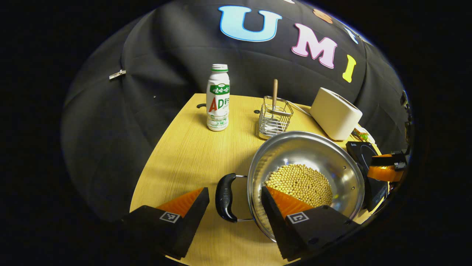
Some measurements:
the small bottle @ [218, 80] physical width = 0.052 m
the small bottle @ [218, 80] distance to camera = 0.230 m
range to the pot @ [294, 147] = 0.245 m
